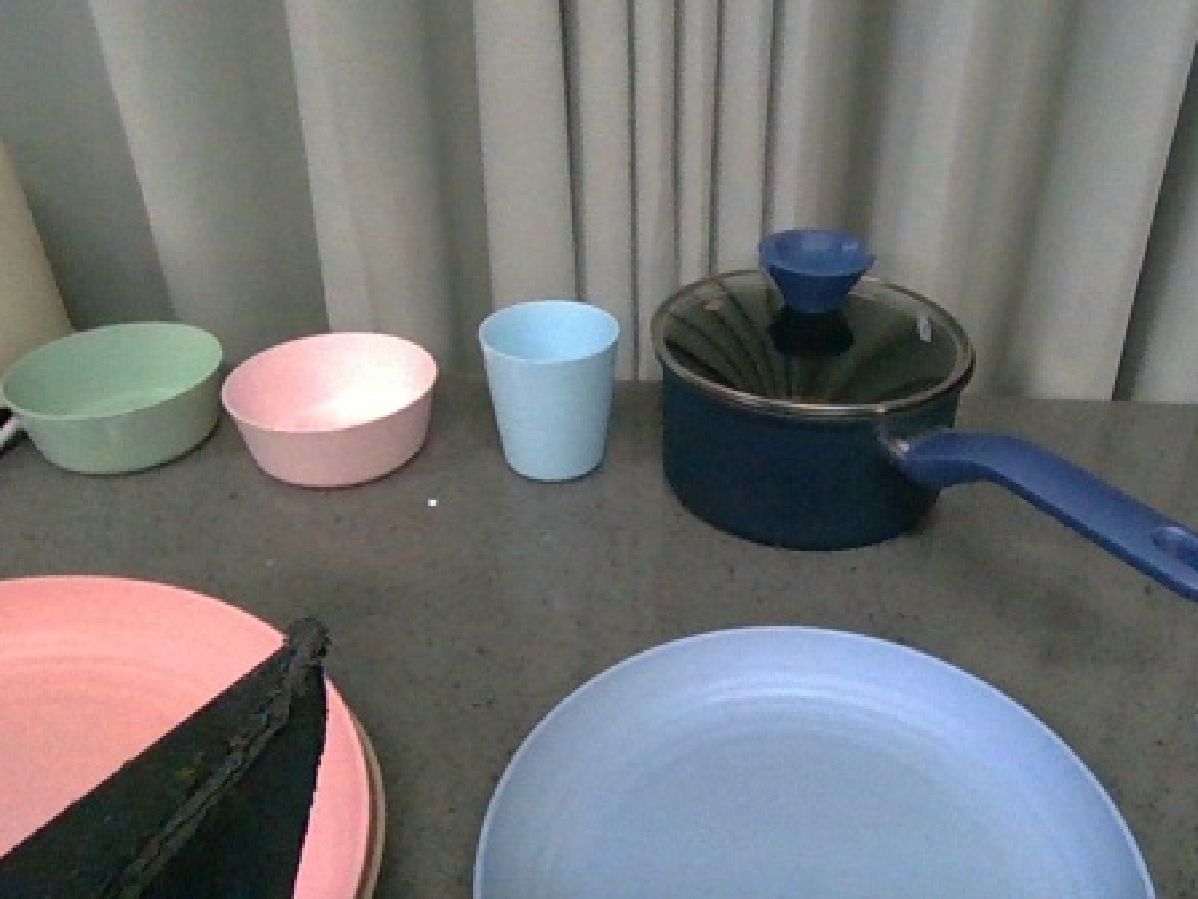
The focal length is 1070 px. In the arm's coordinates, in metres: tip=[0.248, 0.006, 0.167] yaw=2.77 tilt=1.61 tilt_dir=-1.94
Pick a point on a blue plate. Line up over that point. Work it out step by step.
Blue plate: at (811, 878)
Where the gripper would land: below the picture
Gap right in the picture ≈ 0.038 m
Gap up in the picture ≈ 0.180 m
Picture right, in the arm's axes = (cos(yaw), sin(yaw)) = (cos(2.77), sin(2.77)) = (-0.932, 0.363)
Picture up, in the arm's axes = (-sin(yaw), cos(yaw)) = (-0.363, -0.932)
Move = gap right × picture right + gap up × picture up = 0.038 × (-0.932, 0.363) + 0.180 × (-0.363, -0.932) = (-0.101, -0.154) m
New position = tip + move = (0.248, 0.006) + (-0.101, -0.154) = (0.147, -0.148) m
Length of the move = √((-0.101)² + (-0.154)²) = 0.184 m
Lined up before moving (within 0.02 m)? 0.184 ≥ 0.02, so no
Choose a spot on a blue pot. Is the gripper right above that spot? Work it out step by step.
Blue pot: at (806, 448)
Where the gripper would land: below the picture
Gap right in the picture ≈ 0.054 m
Gap up in the picture ≈ 0.370 m
Picture right, in the arm's axes = (cos(yaw), sin(yaw)) = (cos(2.77), sin(2.77)) = (-0.932, 0.363)
Picture up, in the arm's axes = (-sin(yaw), cos(yaw)) = (-0.363, -0.932)
Move = gap right × picture right + gap up × picture up = 0.054 × (-0.932, 0.363) + 0.370 × (-0.363, -0.932) = (-0.185, -0.325) m
New position = tip + move = (0.248, 0.006) + (-0.185, -0.325) = (0.063, -0.319) m
Length of the move = √((-0.185)² + (-0.325)²) = 0.374 m
Lined up (within 0.02 m)? 0.374 ≥ 0.02, so no
